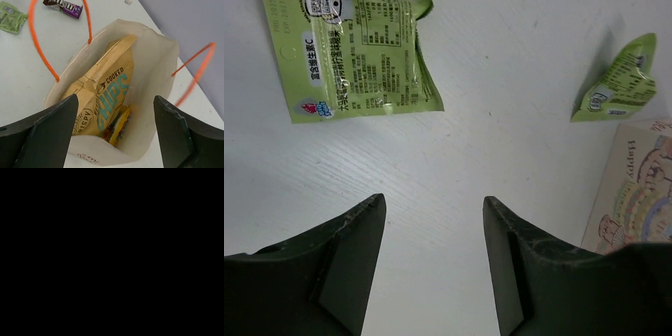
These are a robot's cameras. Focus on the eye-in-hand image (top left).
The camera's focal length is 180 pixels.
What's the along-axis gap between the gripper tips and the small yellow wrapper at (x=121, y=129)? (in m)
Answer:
Close to 0.081 m.
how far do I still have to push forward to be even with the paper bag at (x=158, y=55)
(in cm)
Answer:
17.2 cm ahead.
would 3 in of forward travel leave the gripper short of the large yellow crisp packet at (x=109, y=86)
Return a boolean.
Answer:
true
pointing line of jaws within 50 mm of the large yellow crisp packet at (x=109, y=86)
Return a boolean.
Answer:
false
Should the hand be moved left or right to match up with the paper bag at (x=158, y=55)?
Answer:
Should be right.
